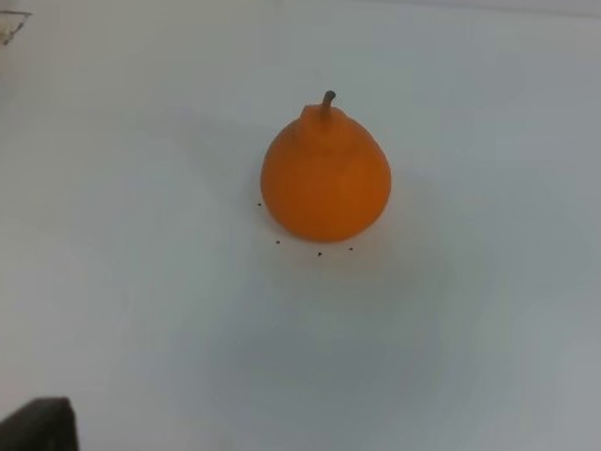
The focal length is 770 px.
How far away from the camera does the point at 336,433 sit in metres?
0.407

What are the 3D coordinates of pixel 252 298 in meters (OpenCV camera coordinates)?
(-0.029, 0.044, 0.469)

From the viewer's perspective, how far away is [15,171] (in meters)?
0.545

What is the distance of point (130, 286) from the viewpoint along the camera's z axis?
476 mm

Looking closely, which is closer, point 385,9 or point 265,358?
point 265,358

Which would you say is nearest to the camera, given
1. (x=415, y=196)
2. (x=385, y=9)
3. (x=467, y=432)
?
(x=467, y=432)

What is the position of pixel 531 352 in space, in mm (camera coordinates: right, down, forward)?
(133, 73, 442)

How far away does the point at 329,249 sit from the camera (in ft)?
1.629

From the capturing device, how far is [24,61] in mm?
631

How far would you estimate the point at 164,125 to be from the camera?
0.579m

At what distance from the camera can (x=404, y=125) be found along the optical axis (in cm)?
57.9

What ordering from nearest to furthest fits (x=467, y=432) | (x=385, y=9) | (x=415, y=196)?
(x=467, y=432)
(x=415, y=196)
(x=385, y=9)

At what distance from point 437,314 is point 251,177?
166 mm

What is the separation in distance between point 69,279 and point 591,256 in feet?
1.072

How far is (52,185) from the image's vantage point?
53.6 centimetres

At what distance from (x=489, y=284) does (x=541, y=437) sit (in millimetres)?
104

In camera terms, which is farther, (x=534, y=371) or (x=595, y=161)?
(x=595, y=161)

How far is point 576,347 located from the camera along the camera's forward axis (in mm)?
444

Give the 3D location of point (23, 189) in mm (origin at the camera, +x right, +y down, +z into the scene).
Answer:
(-185, -24, 534)

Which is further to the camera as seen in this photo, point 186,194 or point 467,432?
point 186,194

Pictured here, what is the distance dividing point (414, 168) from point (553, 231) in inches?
4.13

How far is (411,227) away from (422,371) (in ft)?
0.365

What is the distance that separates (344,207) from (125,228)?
0.146 meters
